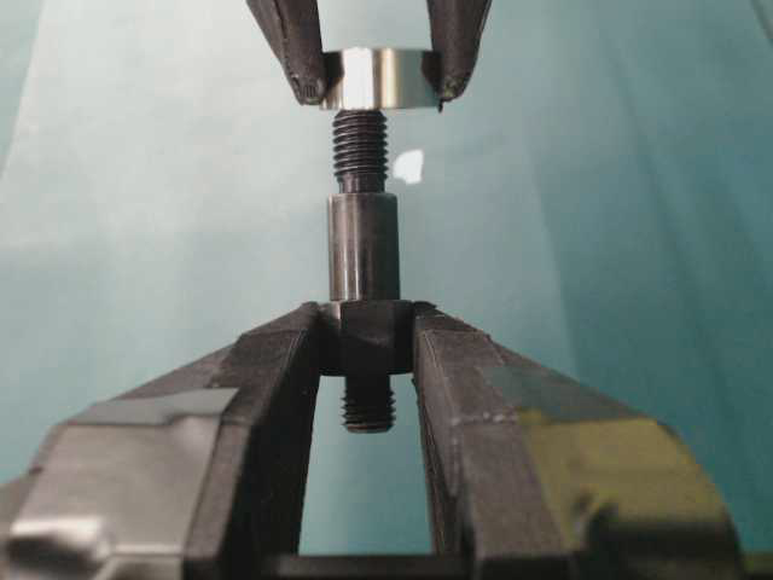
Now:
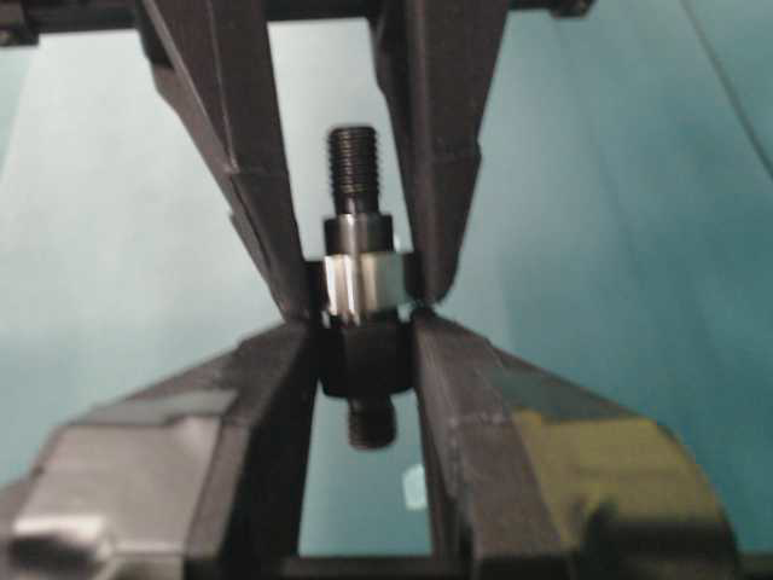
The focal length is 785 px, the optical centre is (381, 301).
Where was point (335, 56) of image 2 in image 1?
out of view
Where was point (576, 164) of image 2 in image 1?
[578, 82]
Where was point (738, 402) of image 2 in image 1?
[726, 310]
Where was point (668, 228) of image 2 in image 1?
[666, 145]
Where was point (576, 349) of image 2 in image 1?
[572, 259]
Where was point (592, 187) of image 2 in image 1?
[593, 105]
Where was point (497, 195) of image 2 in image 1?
[499, 111]
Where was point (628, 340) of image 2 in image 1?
[623, 251]
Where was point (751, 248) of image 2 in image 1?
[747, 164]
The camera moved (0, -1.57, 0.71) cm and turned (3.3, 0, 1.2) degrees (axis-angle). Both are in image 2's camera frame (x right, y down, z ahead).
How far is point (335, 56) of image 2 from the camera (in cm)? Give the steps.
Same point in image 1: out of view, so can't triangulate
Depth ≈ 34.4 cm
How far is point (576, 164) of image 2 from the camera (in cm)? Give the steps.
Same point in image 1: (578, 82)
Lens distortion: small
Without the rotation = (578, 82) rotated by (-3.3, 0, -1.2) degrees = (571, 126)
Parallax in y = 126 - 164 = -38 px
Pixels from centre = 126 - 301 = -175 px
Depth = (focal length · move down - pixels from centre · move ahead) / parallax = (785 · (-1.57) - (-175) · 0.71) / (-38) = (-1232.45 - (-124.25)) / (-38) = -1108.2 / (-38) = 29.2 cm
